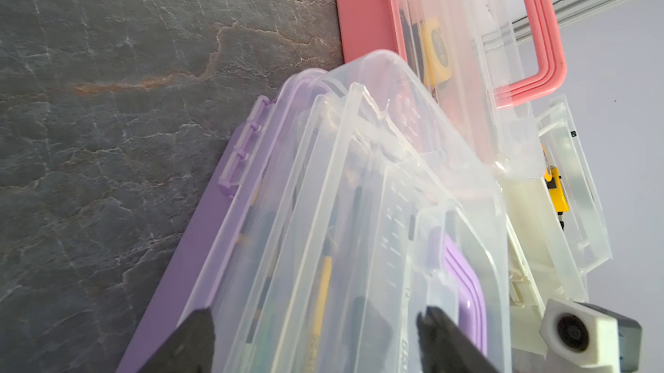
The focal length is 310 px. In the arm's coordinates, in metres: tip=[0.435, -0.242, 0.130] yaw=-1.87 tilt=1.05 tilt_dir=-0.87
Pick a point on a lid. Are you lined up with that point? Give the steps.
Lid: pixel (455, 37)
Going straight down, the gripper lands at: (172, 303)
Offset right in the picture ≈ 0.157 m
Offset up in the picture ≈ 0.182 m
Picture right, in the arm's axes = (cos(yaw), sin(yaw)) = (cos(-1.87), sin(-1.87)) = (-0.295, -0.956)
Picture up, in the arm's axes = (-sin(yaw), cos(yaw)) = (0.956, -0.295)
Move = offset right × picture right + offset up × picture up = 0.157 × (-0.295, -0.956) + 0.182 × (0.956, -0.295) = (0.128, -0.204) m
Target = tip + move = (0.435, -0.242) + (0.128, -0.204) = (0.563, -0.446) m
Distance to move = √(0.128² + (-0.204)²) = 0.241 m
Lined up (within 0.02 m)? 0.241 ≥ 0.02, so no
